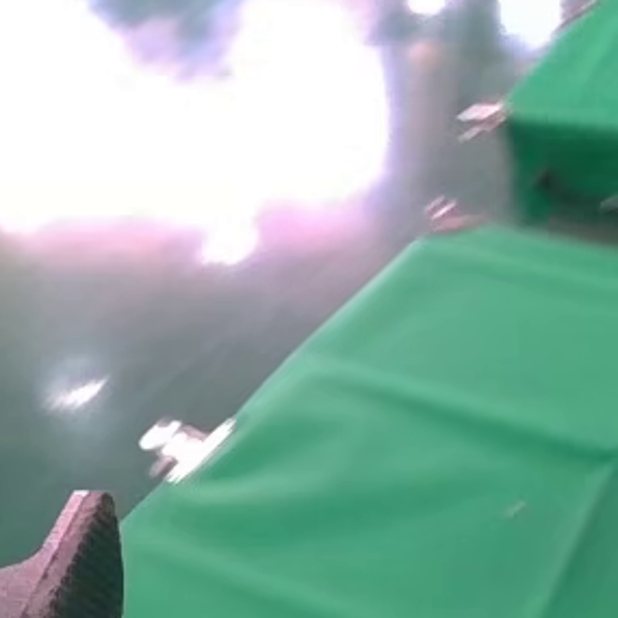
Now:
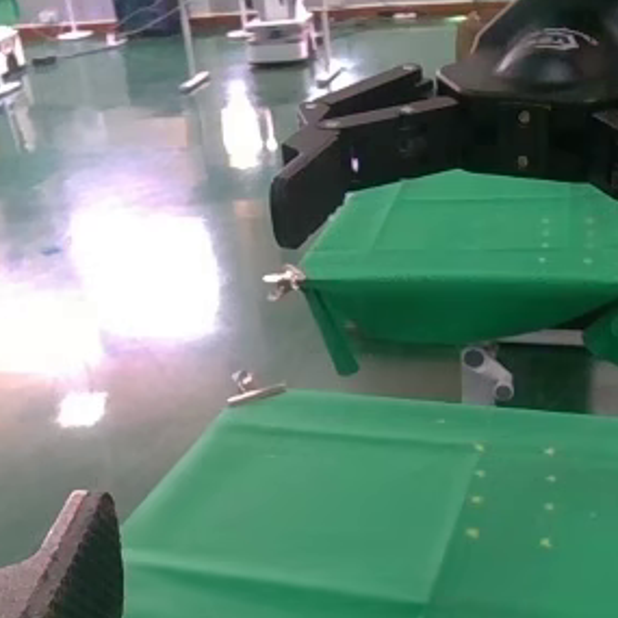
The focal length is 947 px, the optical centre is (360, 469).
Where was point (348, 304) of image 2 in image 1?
[549, 148]
